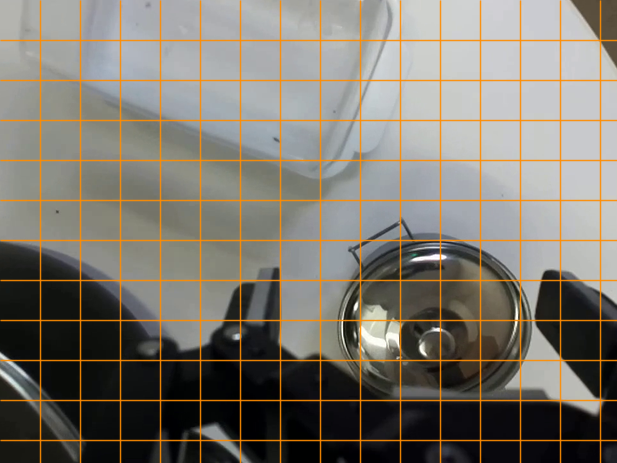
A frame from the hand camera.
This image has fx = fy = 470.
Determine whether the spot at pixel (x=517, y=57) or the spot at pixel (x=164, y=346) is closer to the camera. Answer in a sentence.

The spot at pixel (x=164, y=346) is closest.

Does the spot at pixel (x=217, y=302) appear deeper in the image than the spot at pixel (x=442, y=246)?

Yes

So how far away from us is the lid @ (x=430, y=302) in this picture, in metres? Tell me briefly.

0.250m, roughly.

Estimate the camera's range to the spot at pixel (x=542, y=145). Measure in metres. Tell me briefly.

About 0.255m from the camera.

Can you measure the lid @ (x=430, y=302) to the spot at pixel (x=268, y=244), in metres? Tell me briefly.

Looks like 0.102m.

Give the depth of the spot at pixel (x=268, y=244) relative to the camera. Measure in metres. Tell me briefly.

Around 0.288m.

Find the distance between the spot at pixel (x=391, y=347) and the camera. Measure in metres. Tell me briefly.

0.258m.

